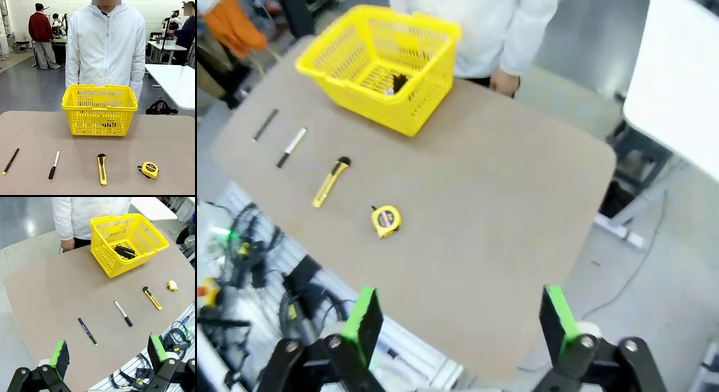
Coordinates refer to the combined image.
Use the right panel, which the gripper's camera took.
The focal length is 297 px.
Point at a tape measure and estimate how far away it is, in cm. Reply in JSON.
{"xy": [385, 221], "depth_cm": 61.8}
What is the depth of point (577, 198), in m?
0.620
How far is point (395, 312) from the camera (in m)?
0.570
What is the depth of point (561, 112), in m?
1.805
